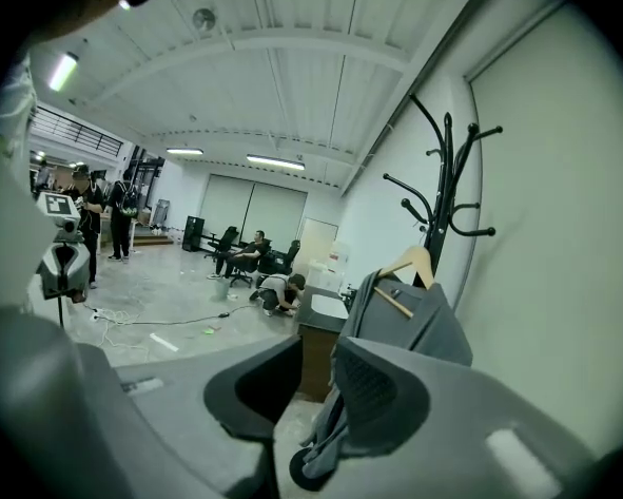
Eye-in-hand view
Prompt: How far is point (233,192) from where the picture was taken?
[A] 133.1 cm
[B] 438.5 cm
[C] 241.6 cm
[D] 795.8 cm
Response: [B] 438.5 cm

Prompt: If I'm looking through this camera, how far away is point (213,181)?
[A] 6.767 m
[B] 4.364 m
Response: [B] 4.364 m

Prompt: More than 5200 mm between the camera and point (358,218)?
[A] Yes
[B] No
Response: [B] No

